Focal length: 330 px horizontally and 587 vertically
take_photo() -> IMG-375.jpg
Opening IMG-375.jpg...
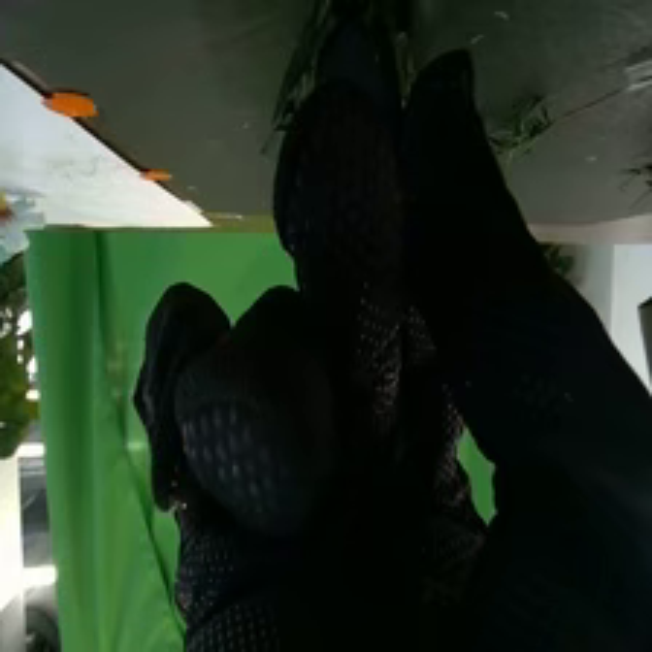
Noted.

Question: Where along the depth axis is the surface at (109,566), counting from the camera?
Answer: 120.2 cm

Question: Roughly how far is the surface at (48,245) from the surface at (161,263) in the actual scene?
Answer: 34.9 cm

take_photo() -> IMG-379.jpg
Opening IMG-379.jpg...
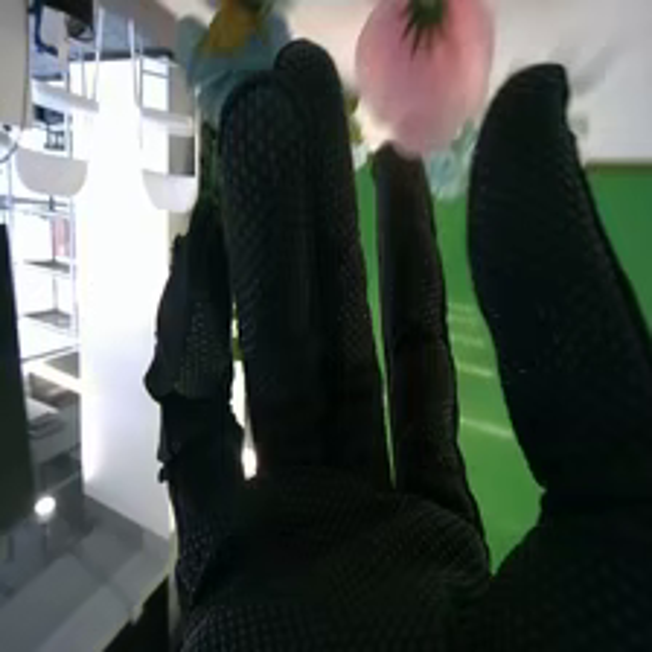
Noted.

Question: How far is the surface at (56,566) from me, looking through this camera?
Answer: 290.6 cm

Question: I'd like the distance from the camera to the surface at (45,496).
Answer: 328.6 cm

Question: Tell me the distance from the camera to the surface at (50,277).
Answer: 378.7 cm

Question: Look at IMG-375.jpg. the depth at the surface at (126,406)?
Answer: 120.5 cm

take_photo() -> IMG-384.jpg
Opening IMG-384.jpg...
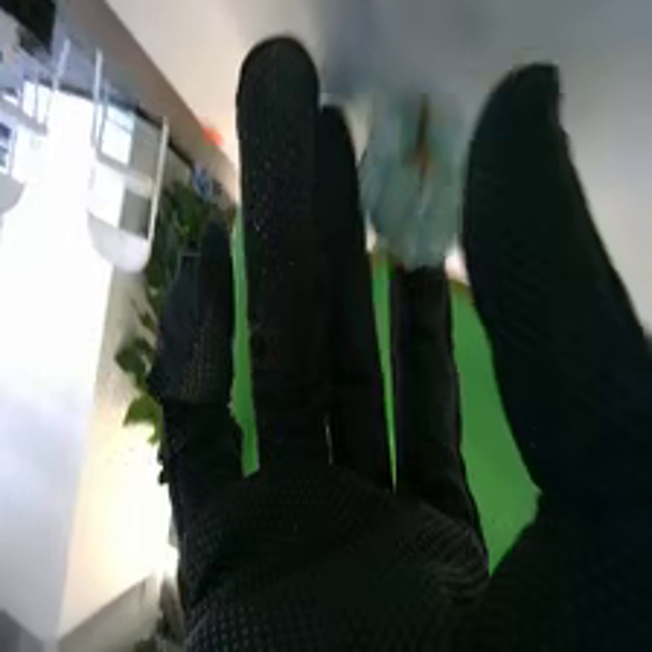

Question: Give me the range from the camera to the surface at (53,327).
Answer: 254.0 cm

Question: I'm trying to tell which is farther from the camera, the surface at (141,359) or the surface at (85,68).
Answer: the surface at (141,359)

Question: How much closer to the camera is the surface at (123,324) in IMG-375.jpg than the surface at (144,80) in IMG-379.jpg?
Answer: 148.4 cm

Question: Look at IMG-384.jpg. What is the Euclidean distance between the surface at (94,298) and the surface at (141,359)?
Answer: 44.6 cm

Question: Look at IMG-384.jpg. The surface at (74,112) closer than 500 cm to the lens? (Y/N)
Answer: Y

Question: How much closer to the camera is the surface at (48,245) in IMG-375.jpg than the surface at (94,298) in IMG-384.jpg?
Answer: 141.2 cm

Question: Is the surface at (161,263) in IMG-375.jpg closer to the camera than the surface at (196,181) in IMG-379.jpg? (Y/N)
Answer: Y

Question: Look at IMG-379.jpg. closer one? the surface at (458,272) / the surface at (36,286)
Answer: the surface at (458,272)

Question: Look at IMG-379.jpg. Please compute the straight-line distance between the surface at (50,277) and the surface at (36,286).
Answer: 24.0 cm

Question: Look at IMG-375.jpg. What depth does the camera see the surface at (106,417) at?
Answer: 118.7 cm

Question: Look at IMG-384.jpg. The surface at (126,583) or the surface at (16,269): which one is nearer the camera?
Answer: the surface at (16,269)

